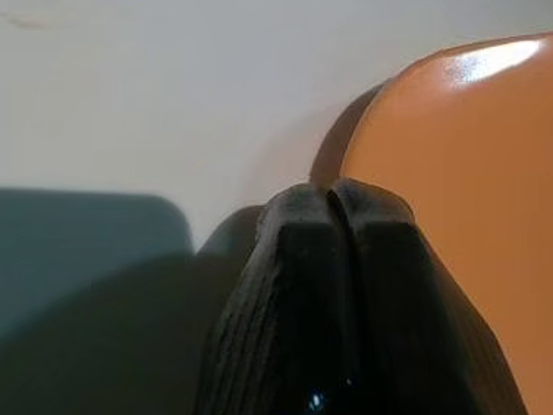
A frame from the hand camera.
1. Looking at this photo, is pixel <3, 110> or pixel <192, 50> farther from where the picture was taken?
Pixel <192, 50>
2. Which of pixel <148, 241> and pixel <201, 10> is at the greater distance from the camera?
Pixel <201, 10>
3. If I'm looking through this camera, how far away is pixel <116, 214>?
11.9 cm
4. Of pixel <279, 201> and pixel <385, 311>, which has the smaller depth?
Pixel <385, 311>
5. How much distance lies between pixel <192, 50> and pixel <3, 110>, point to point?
5.0 cm
